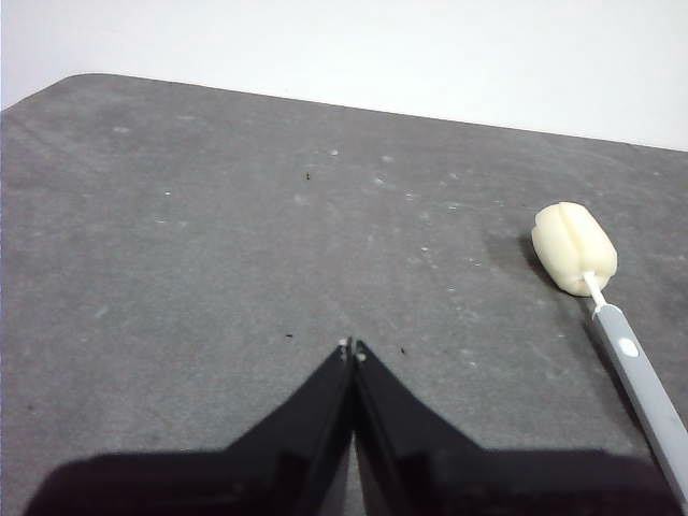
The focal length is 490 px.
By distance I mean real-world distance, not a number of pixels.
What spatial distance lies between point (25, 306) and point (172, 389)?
0.115 m

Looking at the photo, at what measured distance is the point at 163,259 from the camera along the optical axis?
1.159 ft

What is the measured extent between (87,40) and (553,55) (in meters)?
0.647

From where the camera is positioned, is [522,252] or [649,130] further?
[649,130]

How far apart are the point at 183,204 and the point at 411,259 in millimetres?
201

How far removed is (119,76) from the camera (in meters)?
0.693

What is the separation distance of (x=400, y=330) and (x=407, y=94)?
1.625ft

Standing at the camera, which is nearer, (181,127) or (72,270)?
(72,270)

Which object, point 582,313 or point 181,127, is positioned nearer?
point 582,313

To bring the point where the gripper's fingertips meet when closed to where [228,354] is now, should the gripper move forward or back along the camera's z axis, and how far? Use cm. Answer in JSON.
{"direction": "forward", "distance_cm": 16.2}

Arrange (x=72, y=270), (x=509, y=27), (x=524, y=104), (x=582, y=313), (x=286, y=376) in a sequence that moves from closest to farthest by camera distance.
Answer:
(x=286, y=376) → (x=72, y=270) → (x=582, y=313) → (x=509, y=27) → (x=524, y=104)

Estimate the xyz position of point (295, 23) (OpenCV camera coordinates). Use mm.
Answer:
(-77, -320, 664)

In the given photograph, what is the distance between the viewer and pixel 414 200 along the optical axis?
498mm

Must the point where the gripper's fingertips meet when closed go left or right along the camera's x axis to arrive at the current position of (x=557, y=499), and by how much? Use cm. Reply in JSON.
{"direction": "right", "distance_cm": 2.1}

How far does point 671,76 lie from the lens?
716mm

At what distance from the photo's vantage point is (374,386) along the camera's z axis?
10.2cm

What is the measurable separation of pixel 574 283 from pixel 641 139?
1.719ft

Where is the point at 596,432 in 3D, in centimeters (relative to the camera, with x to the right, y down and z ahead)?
(13.7, 9.8, 27.7)

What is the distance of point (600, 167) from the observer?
26.17 inches

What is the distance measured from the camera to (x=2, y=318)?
28.4 centimetres

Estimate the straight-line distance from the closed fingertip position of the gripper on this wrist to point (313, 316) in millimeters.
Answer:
203

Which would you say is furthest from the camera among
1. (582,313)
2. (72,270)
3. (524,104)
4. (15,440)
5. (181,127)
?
(524,104)

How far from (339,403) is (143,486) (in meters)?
0.052

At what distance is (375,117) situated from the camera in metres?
0.707

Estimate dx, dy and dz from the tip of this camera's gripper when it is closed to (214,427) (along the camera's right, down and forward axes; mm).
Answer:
(-69, 54, 121)

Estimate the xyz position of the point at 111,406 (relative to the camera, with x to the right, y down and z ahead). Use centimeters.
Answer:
(-12.1, 7.4, 24.6)

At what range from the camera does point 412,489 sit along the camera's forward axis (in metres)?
0.065
